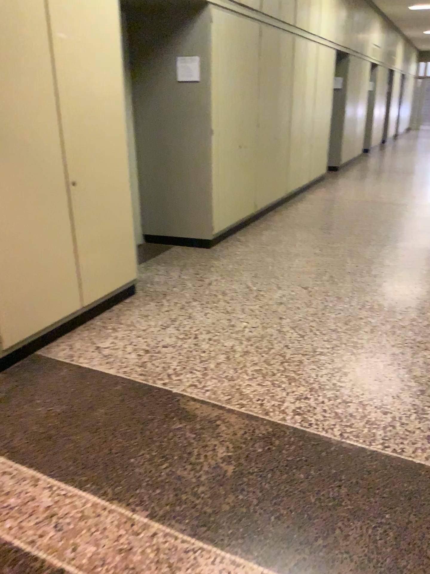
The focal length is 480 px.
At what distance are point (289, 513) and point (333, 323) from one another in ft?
5.61

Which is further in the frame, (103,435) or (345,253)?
(345,253)

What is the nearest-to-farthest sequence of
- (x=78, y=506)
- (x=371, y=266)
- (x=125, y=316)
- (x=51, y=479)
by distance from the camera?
(x=78, y=506)
(x=51, y=479)
(x=125, y=316)
(x=371, y=266)

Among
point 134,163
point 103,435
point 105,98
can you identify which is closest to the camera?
point 103,435

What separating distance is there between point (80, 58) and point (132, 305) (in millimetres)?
1672

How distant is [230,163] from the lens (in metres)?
4.82

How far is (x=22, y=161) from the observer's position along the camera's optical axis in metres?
2.54

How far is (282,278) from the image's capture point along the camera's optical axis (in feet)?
13.4

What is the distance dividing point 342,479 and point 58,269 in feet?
6.53

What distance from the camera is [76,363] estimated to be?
2.77 m

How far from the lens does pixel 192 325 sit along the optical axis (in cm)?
325

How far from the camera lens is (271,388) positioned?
2.55 metres

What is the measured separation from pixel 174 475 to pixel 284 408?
2.25 feet

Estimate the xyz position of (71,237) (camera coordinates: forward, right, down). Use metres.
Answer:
(3.00, -0.89, -0.27)

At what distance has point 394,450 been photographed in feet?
6.80

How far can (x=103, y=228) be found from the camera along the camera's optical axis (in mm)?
3268

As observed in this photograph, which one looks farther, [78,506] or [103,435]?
[103,435]

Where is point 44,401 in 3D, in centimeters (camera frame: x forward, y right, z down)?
(242, -86, 61)

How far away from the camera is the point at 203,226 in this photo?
15.8 feet

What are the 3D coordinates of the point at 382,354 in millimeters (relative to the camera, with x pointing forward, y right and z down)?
(2877, 1016, 442)

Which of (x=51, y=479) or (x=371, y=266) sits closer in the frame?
(x=51, y=479)

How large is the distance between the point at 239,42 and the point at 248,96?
518mm

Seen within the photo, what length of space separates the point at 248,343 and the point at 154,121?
264cm
